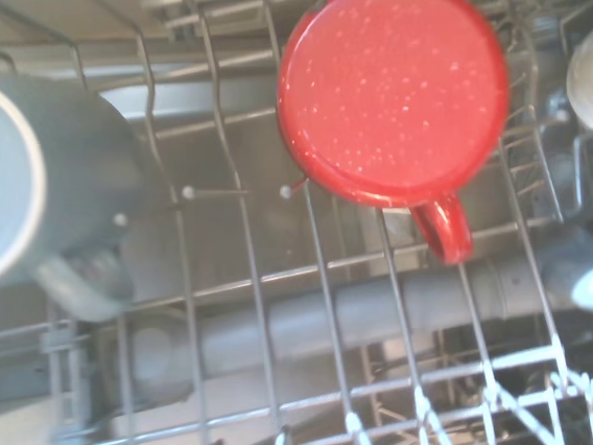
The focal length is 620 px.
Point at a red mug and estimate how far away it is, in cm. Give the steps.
Position in the image: (394, 79)
Opposite edges: (278, 78), (500, 137)
Size in pixels = √((500 - 278)² + (137 - 78)²) = 230 px
Actual size ≈ 8.0 cm
Depth = focal length · actual size / size in pixels = 620 · 8.0 / 230 = 21.6 cm
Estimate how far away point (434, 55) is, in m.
0.22
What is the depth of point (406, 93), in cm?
21.9
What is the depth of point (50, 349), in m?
0.30
